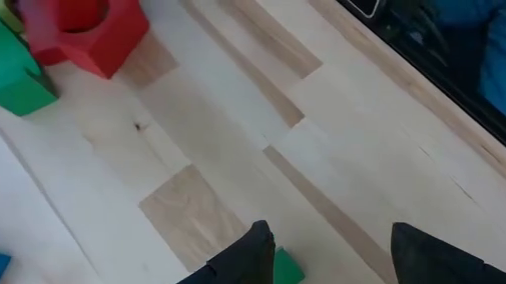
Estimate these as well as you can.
Between the green block at pixel x=287, y=271 and the red block at pixel x=97, y=48, which has the larger pixel column number, counting from the image's left edge: the green block at pixel x=287, y=271 or the red block at pixel x=97, y=48?
=> the green block
If the red block at pixel x=97, y=48 and the green block at pixel x=287, y=271 were packed in a box in reverse order from how the photo shows them, which side would the green block at pixel x=287, y=271 be on, left or right?
=> left
